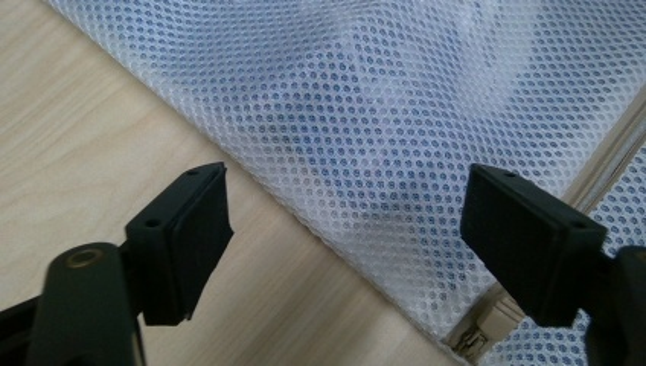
quick check: the spot at pixel column 552, row 307 or the spot at pixel column 489, row 324 closer to cam? -> the spot at pixel column 552, row 307
what depth is the spot at pixel column 419, row 58 at
Answer in millimetres. -> 148mm
What's the camera depth reading for the spot at pixel column 367, row 70? Answer in millimetres. -> 144mm
In this picture, how far from the camera is the spot at pixel column 602, row 160? Answer in millimetres. -> 142mm
Tell me if the spot at pixel column 444, row 272 is nearer to the camera than 54mm. Write 1 for yes and 0 for no. -> 0
